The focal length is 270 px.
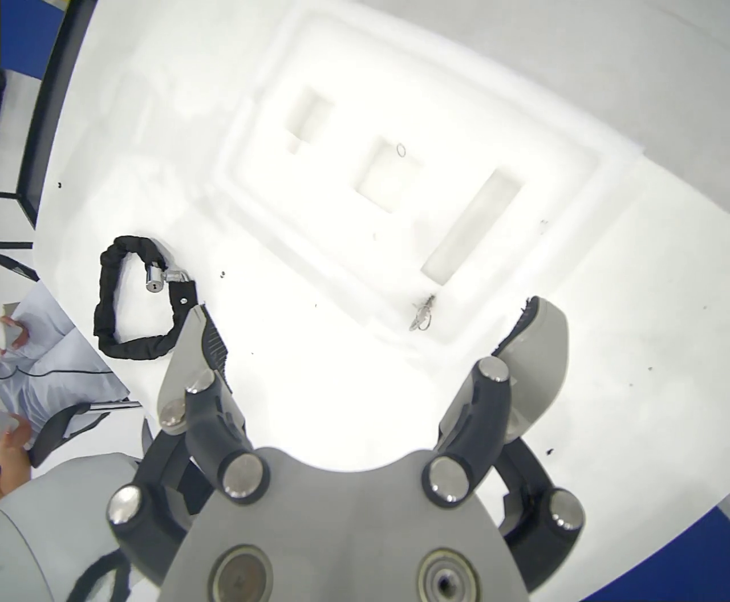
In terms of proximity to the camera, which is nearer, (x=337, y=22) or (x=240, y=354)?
(x=337, y=22)

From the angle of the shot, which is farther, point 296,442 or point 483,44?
point 296,442

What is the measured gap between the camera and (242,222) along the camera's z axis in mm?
323

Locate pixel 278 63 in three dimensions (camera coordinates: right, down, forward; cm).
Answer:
(-7.4, -21.8, 24.5)

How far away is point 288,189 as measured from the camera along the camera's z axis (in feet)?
0.84

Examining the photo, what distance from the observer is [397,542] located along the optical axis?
0.05 metres

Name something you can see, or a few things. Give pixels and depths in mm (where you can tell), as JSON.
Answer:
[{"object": "white foam tray", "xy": [342, 245], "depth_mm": 244}, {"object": "loose small ring", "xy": [401, 150]}]

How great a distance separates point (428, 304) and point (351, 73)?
0.687 feet

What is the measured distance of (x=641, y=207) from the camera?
19.4cm

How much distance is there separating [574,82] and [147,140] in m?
0.49

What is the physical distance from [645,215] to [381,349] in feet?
0.82

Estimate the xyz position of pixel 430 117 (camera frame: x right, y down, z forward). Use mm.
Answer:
(59, -141, 211)

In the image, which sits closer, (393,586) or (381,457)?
(393,586)

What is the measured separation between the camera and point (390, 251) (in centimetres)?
23.3

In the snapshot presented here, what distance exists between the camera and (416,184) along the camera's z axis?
221 mm

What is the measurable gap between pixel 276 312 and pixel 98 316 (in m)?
0.32

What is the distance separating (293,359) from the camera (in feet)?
1.06

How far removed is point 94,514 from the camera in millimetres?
381
